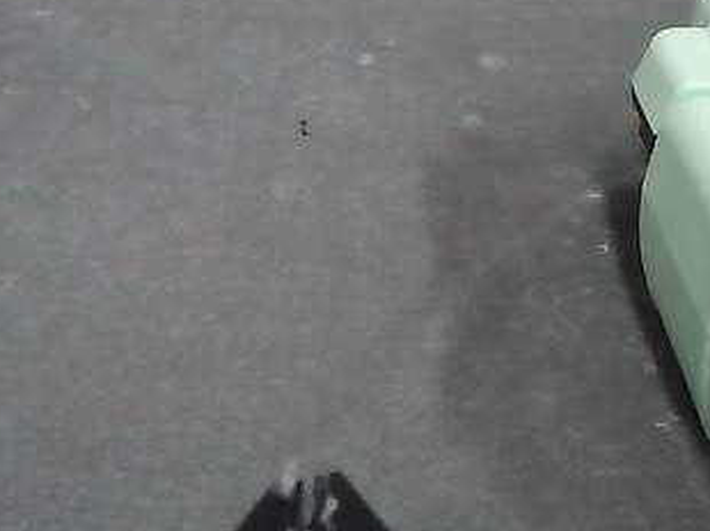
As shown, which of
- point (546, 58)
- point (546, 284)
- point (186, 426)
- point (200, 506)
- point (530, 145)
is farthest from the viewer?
point (546, 58)

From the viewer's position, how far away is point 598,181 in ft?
1.41

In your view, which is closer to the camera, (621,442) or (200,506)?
(200,506)

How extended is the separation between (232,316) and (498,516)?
11.5cm

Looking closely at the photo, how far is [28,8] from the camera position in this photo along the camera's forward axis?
580mm

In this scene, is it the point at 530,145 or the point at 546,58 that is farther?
the point at 546,58

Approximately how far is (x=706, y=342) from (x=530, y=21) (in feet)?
1.09

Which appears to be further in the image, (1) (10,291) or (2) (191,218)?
(2) (191,218)

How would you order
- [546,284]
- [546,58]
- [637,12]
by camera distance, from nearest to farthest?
1. [546,284]
2. [546,58]
3. [637,12]

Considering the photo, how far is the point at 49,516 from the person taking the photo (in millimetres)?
271

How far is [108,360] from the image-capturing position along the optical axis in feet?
1.07

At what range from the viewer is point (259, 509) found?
11.1 cm

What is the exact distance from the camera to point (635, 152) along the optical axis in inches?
17.77

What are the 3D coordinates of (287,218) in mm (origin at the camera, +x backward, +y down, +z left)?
(-398, -18, 26)

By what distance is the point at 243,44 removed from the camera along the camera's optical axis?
1.773 ft

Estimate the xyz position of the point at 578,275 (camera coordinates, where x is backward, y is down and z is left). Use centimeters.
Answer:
(-37.1, 0.4, -7.9)

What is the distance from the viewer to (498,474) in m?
0.29

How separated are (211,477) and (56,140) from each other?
21.6 cm

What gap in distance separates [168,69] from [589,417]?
0.969ft

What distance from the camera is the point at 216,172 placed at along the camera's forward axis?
0.43 m

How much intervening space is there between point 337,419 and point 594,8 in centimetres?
37.7

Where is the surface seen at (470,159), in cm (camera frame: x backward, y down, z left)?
(-44.2, -4.5, -4.9)

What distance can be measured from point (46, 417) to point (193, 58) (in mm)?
268
